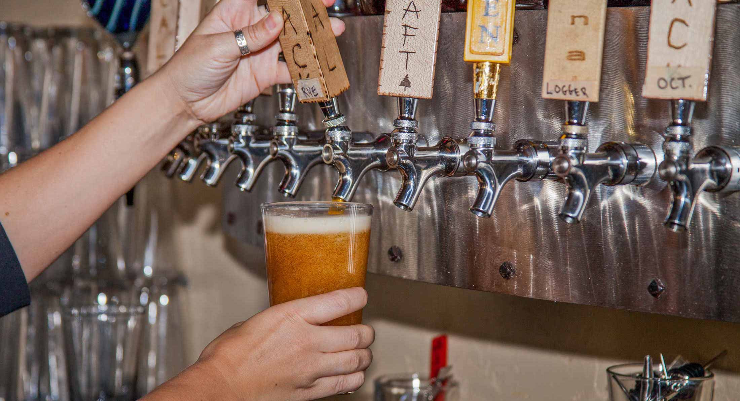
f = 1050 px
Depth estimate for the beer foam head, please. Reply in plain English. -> That's 0.870 m.
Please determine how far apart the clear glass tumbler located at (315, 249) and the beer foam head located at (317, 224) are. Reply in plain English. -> Best guess: 0.021 m.
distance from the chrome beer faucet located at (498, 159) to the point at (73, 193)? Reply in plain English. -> Roughly 0.482 m.
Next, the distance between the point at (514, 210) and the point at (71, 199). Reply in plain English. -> Roughly 0.460 m in a straight line.
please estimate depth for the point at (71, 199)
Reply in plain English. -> About 1.089 m from the camera.
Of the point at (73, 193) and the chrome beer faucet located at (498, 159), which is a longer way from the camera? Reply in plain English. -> It would be the point at (73, 193).
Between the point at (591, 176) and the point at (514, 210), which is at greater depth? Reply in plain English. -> The farther one is the point at (514, 210).
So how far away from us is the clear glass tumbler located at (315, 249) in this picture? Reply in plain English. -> Approximately 0.869 m.
